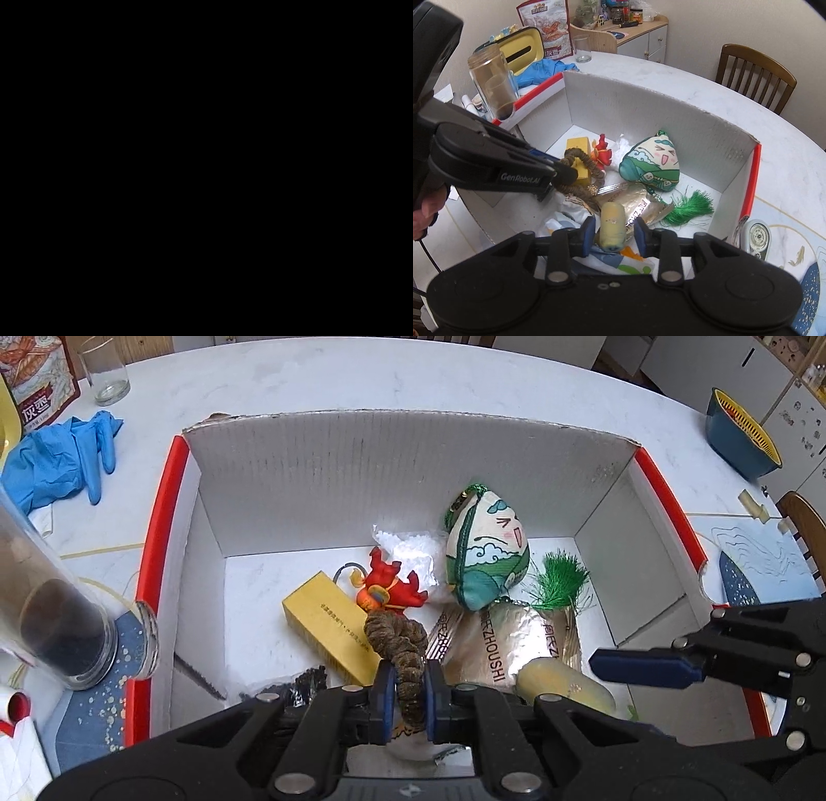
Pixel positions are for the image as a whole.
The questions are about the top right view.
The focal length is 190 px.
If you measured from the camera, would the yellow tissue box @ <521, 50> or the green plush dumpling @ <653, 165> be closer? the green plush dumpling
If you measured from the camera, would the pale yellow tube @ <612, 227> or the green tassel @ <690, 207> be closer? the pale yellow tube
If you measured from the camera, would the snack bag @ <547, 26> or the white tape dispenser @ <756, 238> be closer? the white tape dispenser
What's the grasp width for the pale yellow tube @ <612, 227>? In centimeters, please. about 2.2 centimeters
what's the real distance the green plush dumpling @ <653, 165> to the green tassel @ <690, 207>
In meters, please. about 0.077 meters
